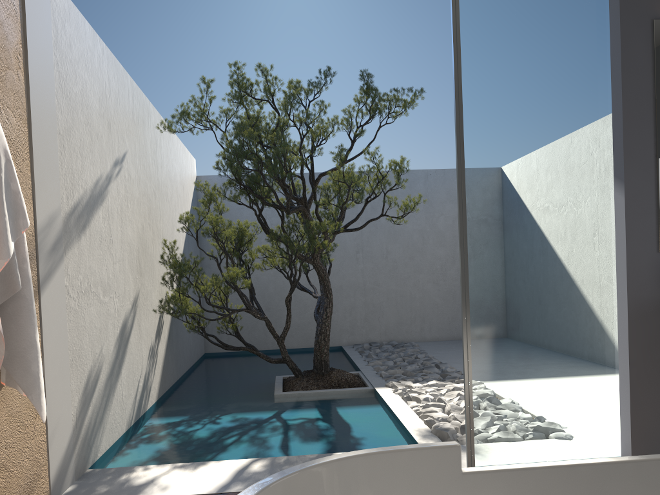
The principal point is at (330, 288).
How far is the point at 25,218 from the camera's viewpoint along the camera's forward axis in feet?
8.42

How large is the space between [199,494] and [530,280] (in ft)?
7.18

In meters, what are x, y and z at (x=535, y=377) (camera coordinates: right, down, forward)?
(1.17, 0.50, 3.24)

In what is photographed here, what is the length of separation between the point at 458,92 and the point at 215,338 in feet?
12.7

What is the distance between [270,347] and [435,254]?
119 inches

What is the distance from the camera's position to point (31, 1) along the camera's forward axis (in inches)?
120

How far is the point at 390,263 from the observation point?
9.08 meters

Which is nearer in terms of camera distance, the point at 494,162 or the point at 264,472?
the point at 494,162

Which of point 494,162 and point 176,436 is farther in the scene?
point 176,436

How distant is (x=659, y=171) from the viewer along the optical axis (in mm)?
3134

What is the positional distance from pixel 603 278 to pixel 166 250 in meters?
4.58

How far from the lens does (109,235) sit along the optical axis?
14.0 ft

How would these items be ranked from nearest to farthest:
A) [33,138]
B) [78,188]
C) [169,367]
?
[33,138], [78,188], [169,367]

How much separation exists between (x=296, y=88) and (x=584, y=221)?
11.0 feet

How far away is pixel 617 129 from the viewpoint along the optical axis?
3.17m

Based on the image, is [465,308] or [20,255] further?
[465,308]

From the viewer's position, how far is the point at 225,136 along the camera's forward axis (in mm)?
5188

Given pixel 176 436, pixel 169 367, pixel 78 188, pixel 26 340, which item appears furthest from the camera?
pixel 169 367

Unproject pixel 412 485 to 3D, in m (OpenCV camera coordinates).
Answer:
(0.21, 0.51, 1.47)

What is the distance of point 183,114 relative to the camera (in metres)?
5.30

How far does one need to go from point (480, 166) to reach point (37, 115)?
2.43 meters

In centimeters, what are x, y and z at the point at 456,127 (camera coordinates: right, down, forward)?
(70, -89, 315)

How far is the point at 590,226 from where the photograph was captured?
10.6 ft
